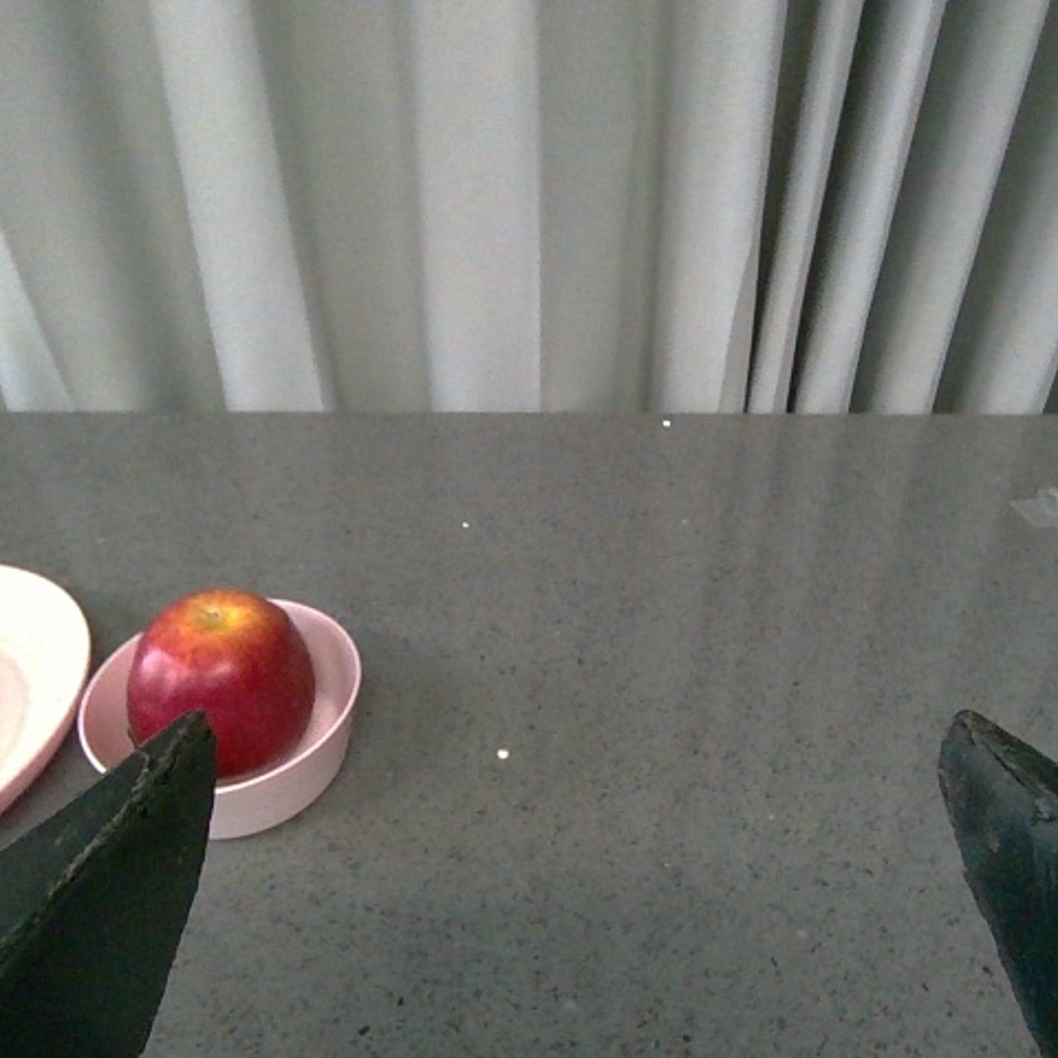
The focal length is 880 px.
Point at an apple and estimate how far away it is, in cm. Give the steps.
Position in the image: (223, 651)
Edge pixels: (140, 645), (308, 717)
Size in pixels = sqrt((308 - 140)^2 + (717 - 645)^2) = 183 px
Real size: about 7.7 cm
Depth = focal length * real size / size in pixels = 880 * 7.7 / 183 = 37.0 cm
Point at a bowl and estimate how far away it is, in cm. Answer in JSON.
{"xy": [256, 803], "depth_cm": 35.9}
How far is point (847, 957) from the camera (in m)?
0.325
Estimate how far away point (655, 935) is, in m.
0.333
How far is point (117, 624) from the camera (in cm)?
49.2
